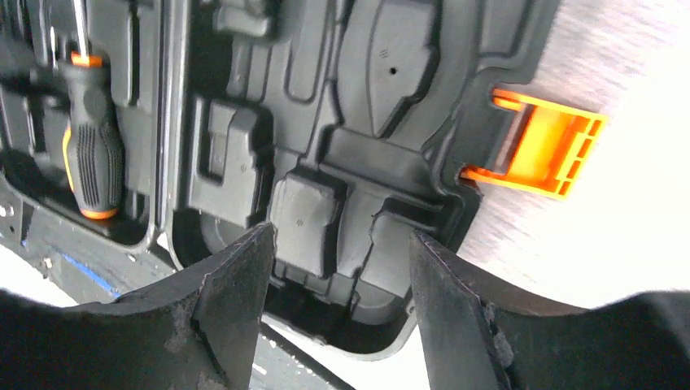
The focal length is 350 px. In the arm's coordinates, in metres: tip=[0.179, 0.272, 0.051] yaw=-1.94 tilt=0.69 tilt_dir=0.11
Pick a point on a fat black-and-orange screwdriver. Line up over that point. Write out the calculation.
Fat black-and-orange screwdriver: pixel (92, 142)
Spot straight below the gripper: (355, 220)
Offset right in the image ≈ -0.158 m
Offset up in the image ≈ 0.030 m
Image right, in the arm's axes = (cos(yaw), sin(yaw)) = (cos(-1.94), sin(-1.94)) = (-0.361, -0.933)
Image up, in the arm's axes = (-sin(yaw), cos(yaw)) = (0.933, -0.361)
Move = offset right · image right + offset up · image up = -0.158 · (-0.361, -0.933) + 0.030 · (0.933, -0.361) = (0.085, 0.137) m
New position = tip + move = (0.179, 0.272) + (0.085, 0.137) = (0.264, 0.409) m
Distance to move = √(0.085² + 0.137²) = 0.161 m
Already lined up (within 0.02 m)? 0.161 ≥ 0.02, so no
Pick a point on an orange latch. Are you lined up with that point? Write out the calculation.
Orange latch: pixel (561, 129)
Spot straight below the gripper: (355, 220)
Offset right in the image ≈ 0.081 m
Offset up in the image ≈ 0.045 m
Image right, in the arm's axes = (cos(yaw), sin(yaw)) = (cos(-1.94), sin(-1.94)) = (-0.361, -0.933)
Image up, in the arm's axes = (-sin(yaw), cos(yaw)) = (0.933, -0.361)
Move = offset right · image right + offset up · image up = 0.081 · (-0.361, -0.933) + 0.045 · (0.933, -0.361) = (0.013, -0.092) m
New position = tip + move = (0.179, 0.272) + (0.013, -0.092) = (0.192, 0.180) m
Distance to move = √(0.013² + (-0.092)²) = 0.093 m
Lined up (within 0.02 m)? 0.093 ≥ 0.02, so no
